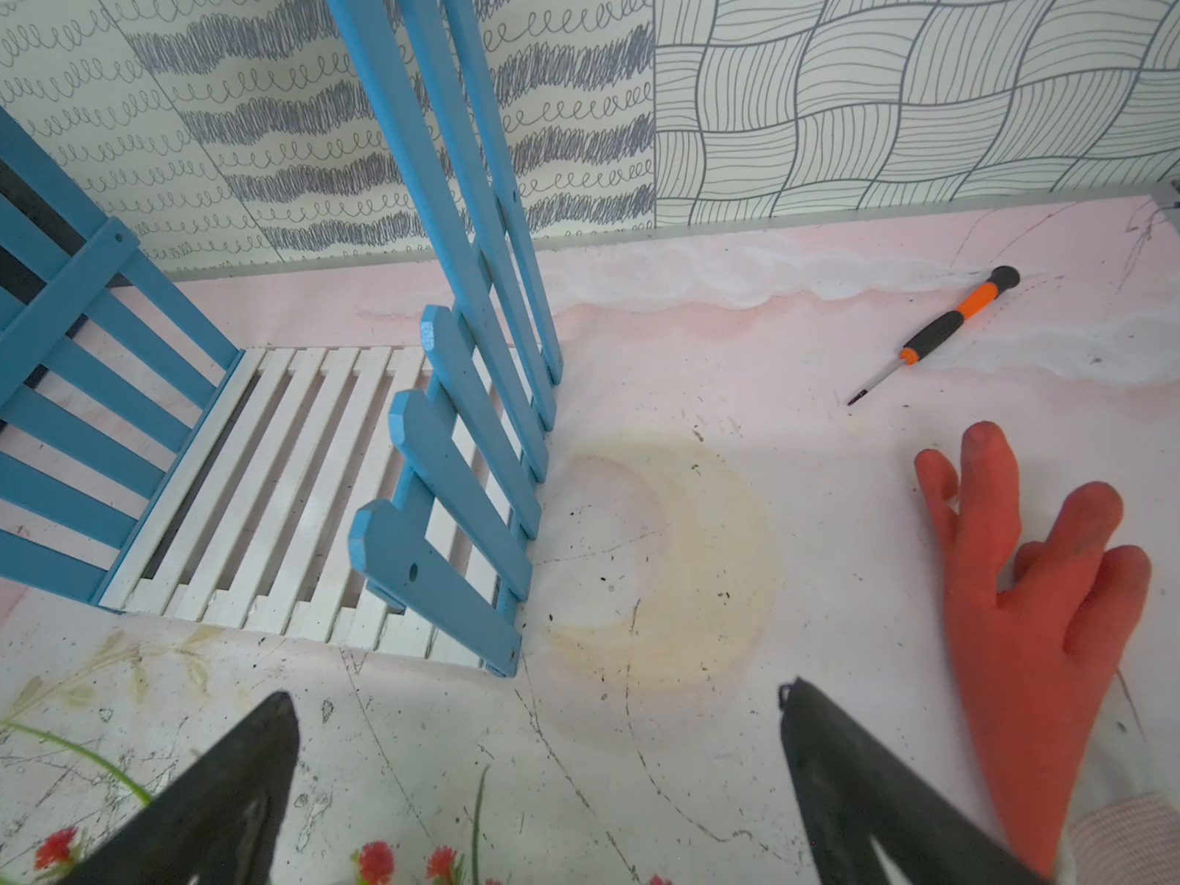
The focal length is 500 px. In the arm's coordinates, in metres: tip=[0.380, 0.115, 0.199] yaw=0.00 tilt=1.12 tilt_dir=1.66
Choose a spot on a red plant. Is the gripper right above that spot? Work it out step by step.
Red plant: at (375, 855)
Going straight down, the gripper lands at: (607, 790)
Error right in the image ≈ -0.115 m
Error up in the image ≈ -0.023 m
Image right, in the arm's axes = (cos(yaw), sin(yaw)) = (cos(0.00), sin(0.00)) = (1.000, 0.000)
Image up, in the arm's axes = (-sin(yaw), cos(yaw)) = (0.000, 1.000)
Move = error right · image right + error up · image up = -0.115 · (1.000, 0.000) + (-0.023) · (0.000, 1.000) = (-0.115, -0.023) m
Goal = tip + move = (0.380, 0.115) + (-0.115, -0.023) = (0.265, 0.092) m
Length of the move = √((-0.115)² + (-0.023)²) = 0.117 m
Lined up (within 0.02 m)? 0.117 ≥ 0.02, so no
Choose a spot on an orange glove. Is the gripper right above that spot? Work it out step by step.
Orange glove: at (1038, 640)
Going straight down, the gripper lands at: (607, 790)
Error right in the image ≈ 0.186 m
Error up in the image ≈ 0.046 m
Image right, in the arm's axes = (cos(yaw), sin(yaw)) = (cos(0.00), sin(0.00)) = (1.000, 0.000)
Image up, in the arm's axes = (-sin(yaw), cos(yaw)) = (0.000, 1.000)
Move = error right · image right + error up · image up = 0.186 · (1.000, 0.000) + 0.046 · (0.000, 1.000) = (0.186, 0.046) m
Goal = tip + move = (0.380, 0.115) + (0.186, 0.046) = (0.566, 0.161) m
Length of the move = √(0.186² + 0.046²) = 0.192 m
Lined up (within 0.02 m)? 0.192 ≥ 0.02, so no
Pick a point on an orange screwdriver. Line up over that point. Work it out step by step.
Orange screwdriver: at (1004, 278)
Going straight down, the gripper lands at: (607, 790)
Error right in the image ≈ 0.279 m
Error up in the image ≈ 0.252 m
Image right, in the arm's axes = (cos(yaw), sin(yaw)) = (cos(0.00), sin(0.00)) = (1.000, 0.000)
Image up, in the arm's axes = (-sin(yaw), cos(yaw)) = (0.000, 1.000)
Move = error right · image right + error up · image up = 0.279 · (1.000, 0.000) + 0.252 · (0.000, 1.000) = (0.279, 0.252) m
Goal = tip + move = (0.380, 0.115) + (0.279, 0.252) = (0.659, 0.367) m
Length of the move = √(0.279² + 0.252²) = 0.376 m
Lined up before the move (within 0.02 m)? 0.376 ≥ 0.02, so no
